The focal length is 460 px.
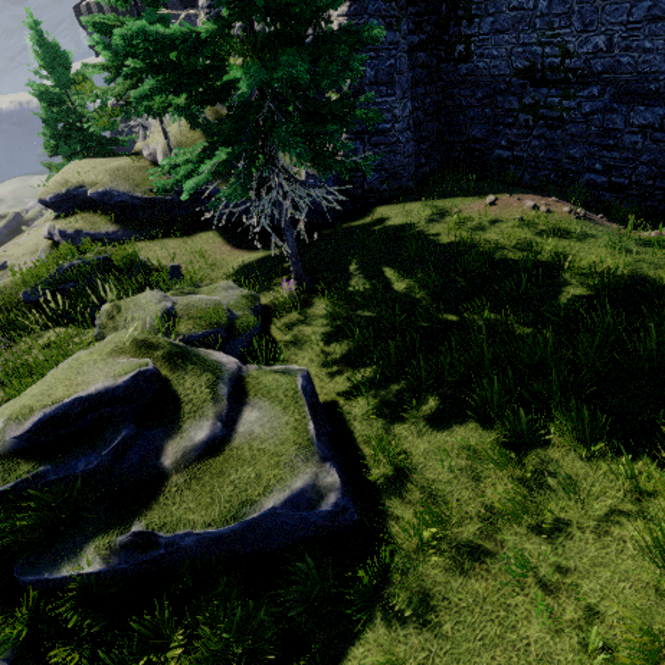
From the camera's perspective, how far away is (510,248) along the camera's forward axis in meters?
11.7

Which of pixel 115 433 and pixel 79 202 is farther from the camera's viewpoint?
pixel 79 202

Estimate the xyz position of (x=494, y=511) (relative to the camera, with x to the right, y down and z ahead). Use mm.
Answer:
(2319, 2528, 6788)

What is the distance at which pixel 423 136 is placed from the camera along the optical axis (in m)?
17.9

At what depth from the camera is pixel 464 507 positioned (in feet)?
23.0

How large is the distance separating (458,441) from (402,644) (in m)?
2.96

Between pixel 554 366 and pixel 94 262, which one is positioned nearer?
pixel 554 366

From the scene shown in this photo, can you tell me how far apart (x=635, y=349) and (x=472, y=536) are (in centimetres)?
439

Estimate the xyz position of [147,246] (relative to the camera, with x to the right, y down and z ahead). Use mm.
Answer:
(-7558, -3570, 18777)

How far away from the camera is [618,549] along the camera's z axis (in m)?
5.66

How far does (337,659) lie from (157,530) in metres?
2.91

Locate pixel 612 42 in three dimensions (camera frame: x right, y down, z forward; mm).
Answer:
(8894, -9233, 13645)

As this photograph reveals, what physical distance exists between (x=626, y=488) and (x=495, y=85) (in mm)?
15980

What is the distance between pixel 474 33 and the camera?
16.3 metres

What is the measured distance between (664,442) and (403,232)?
30.1 feet

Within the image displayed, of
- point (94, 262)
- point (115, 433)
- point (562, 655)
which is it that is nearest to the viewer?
point (562, 655)

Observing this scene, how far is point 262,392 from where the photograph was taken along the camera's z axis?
828 cm

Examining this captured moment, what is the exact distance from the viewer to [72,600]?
6.68m

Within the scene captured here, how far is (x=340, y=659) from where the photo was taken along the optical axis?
249 inches

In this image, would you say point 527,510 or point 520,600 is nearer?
point 520,600

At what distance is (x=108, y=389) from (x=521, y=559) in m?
6.34

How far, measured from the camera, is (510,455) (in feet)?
22.3

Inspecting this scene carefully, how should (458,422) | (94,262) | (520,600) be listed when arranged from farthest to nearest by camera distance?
1. (94,262)
2. (458,422)
3. (520,600)
